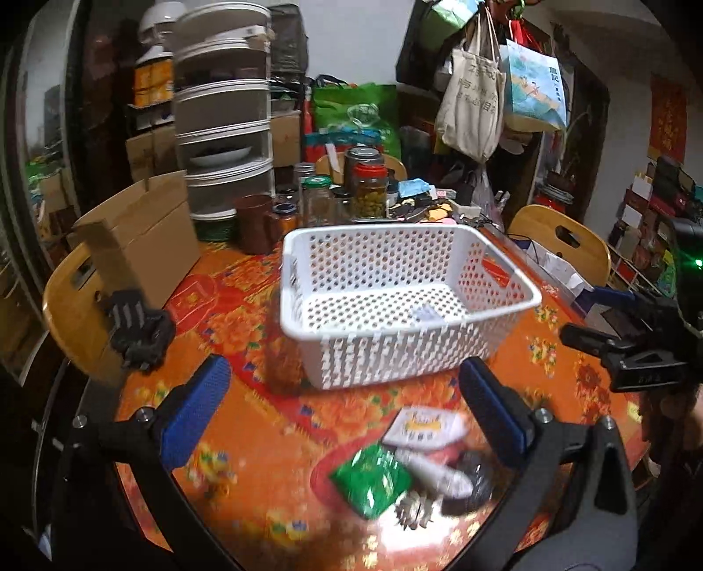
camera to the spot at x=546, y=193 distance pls 1639 mm
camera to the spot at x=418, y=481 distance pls 190 mm
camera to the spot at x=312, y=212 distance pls 551 mm
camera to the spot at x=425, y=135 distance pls 1103 mm
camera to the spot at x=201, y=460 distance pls 214 mm
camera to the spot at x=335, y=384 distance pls 286 mm
